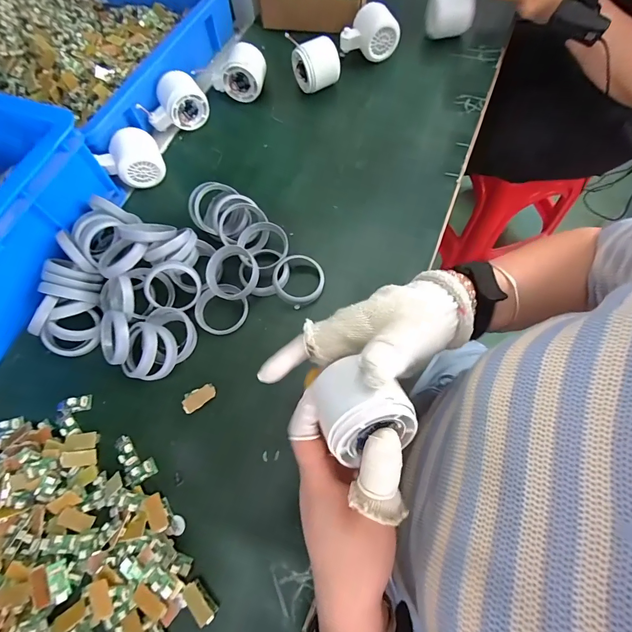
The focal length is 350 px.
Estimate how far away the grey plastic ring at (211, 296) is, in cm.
40.4
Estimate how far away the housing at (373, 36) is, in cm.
52.8
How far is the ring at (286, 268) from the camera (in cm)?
40.3
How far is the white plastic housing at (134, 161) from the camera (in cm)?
46.9
